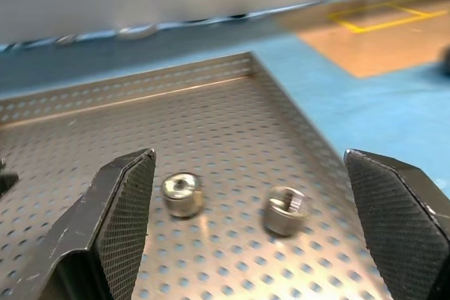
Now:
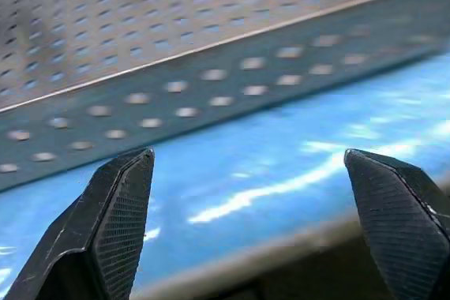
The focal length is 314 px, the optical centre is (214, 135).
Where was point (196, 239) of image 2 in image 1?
out of view
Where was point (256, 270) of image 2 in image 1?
out of view
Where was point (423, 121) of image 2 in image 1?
out of view
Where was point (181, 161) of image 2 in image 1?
out of view
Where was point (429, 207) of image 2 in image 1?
on the gripper
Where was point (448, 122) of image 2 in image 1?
out of view
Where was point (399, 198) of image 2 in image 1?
on the gripper
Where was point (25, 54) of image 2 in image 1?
hidden
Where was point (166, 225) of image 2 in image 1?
out of view
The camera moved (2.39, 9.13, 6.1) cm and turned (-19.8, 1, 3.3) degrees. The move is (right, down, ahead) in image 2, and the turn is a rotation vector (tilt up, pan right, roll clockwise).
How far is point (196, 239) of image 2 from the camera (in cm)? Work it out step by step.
Same point in image 1: out of view, so can't triangulate
Depth by eye ≈ 12.4 cm
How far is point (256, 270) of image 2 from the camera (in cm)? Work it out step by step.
Same point in image 1: out of view, so can't triangulate
Depth by eye ≈ 12.5 cm
